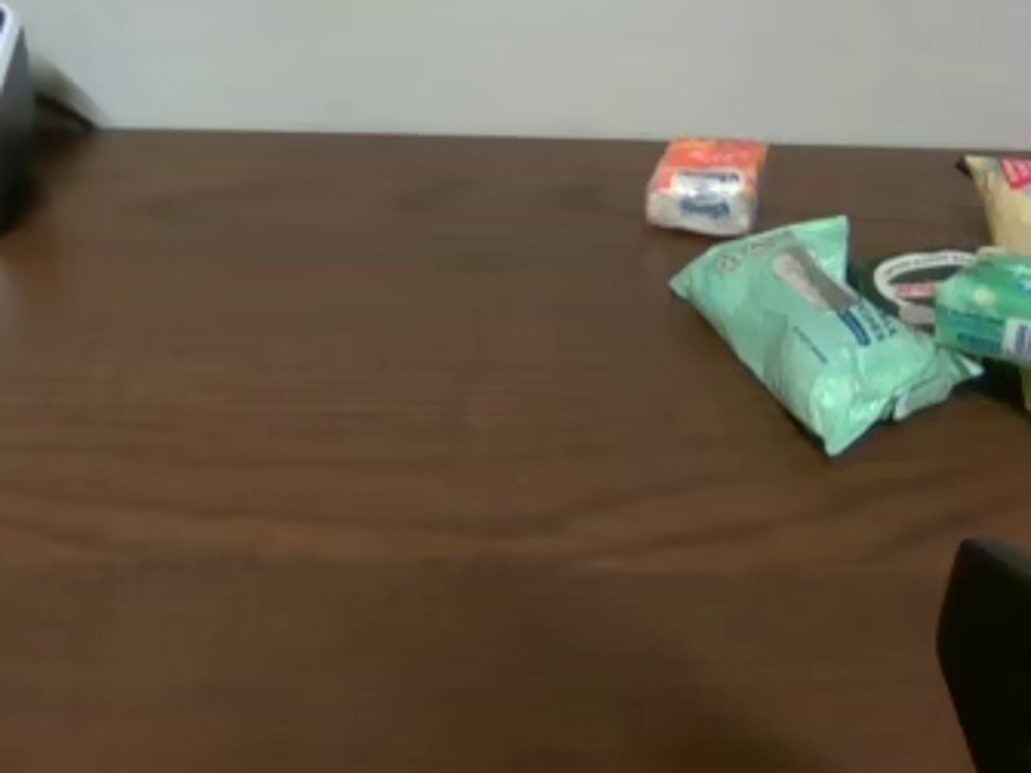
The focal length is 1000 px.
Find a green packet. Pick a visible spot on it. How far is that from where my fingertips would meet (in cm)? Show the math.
Where the fingertips would meet: pixel (407, 654), depth: about 9.5 cm
Green packet: pixel (844, 364), depth: about 36.5 cm
Ahead = object depth - fingertip depth = 36.5 - 9.5 = 27.0 cm
Right of the fingertips: about 16.0 cm
Down from the fingertips: about -0.7 cm
Distance = sqrt(ahead^2 + right^2 + down^2) = sqrt(27.0^2 + 16.0^2 + (-0.7)^2) = 31.4 cm
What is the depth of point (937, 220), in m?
0.529
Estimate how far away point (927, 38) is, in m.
0.582
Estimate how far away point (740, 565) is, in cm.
32.2
